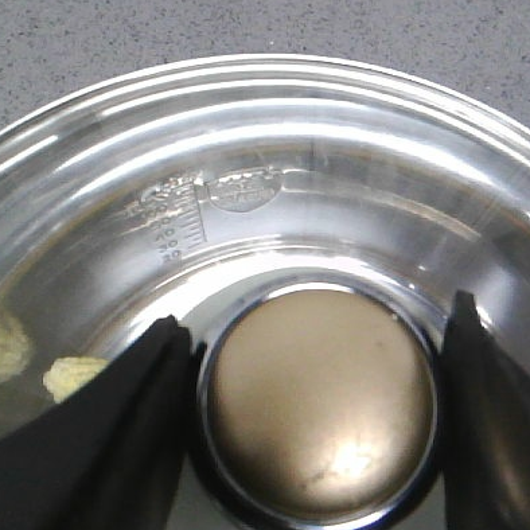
Question: To avoid crossing, the arm entering from the image's right edge should take which object, the lid knob or the corn?
Answer: The lid knob

Question: Counting sideways only, which of the corn or the lid knob sits farther from the left side of the frame?
Answer: The lid knob

Question: Suppose a cable pulls the lid knob and the corn toward the lens at the same speed. Does the corn arrive first?
Answer: No

